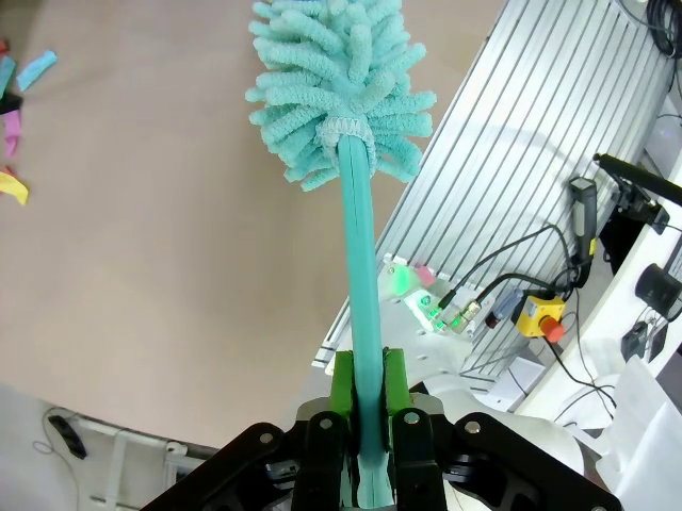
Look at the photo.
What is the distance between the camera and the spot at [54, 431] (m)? 1.599
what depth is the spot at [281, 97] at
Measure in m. 0.137
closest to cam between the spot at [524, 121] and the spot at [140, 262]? spot at [140, 262]
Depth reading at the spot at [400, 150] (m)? 0.154
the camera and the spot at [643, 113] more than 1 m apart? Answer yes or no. no
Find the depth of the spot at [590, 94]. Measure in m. 0.523
